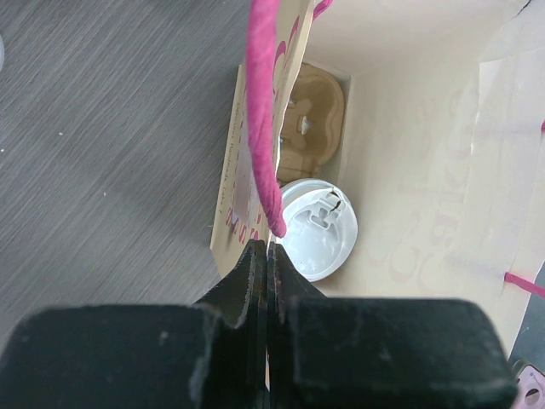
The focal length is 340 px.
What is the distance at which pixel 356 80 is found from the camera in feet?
1.16

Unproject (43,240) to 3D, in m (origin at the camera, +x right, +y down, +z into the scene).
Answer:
(-0.240, 0.036, 0.345)

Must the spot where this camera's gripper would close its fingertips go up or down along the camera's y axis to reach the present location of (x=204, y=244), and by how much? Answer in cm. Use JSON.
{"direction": "down", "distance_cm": 2.6}

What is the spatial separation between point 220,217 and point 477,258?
0.748ft

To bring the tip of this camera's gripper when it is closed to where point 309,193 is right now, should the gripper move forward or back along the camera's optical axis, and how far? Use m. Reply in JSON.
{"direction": "forward", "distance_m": 0.135}

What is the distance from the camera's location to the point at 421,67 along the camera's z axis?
267 mm

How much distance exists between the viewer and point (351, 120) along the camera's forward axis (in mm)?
358

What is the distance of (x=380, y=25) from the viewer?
0.25m

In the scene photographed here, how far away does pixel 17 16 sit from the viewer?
316mm

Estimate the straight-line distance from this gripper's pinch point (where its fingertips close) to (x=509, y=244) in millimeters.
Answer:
161

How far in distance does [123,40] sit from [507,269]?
38.8 centimetres

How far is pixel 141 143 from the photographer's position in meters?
0.35

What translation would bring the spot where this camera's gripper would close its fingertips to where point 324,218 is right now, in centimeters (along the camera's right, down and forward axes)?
(5.0, -0.7, 16.2)

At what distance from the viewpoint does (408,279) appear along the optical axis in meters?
0.26

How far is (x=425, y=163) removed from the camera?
26.1 cm

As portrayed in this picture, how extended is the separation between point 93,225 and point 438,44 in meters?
0.36

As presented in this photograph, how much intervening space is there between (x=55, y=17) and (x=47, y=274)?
0.851 ft

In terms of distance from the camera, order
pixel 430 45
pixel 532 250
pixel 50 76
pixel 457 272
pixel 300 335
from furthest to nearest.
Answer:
pixel 50 76 → pixel 430 45 → pixel 457 272 → pixel 532 250 → pixel 300 335

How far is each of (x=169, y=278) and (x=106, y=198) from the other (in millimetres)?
110

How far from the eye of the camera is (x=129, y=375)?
1.18 inches

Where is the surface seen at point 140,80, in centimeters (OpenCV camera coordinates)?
(-13.8, -13.1, 34.6)

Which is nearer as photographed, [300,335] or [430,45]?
[300,335]

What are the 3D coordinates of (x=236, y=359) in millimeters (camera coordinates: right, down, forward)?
(-6, 24, 52)

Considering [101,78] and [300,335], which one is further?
[101,78]

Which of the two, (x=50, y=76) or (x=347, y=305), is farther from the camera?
(x=50, y=76)

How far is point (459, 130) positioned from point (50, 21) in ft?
1.25

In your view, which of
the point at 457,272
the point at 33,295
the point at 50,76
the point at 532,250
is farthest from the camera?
the point at 33,295
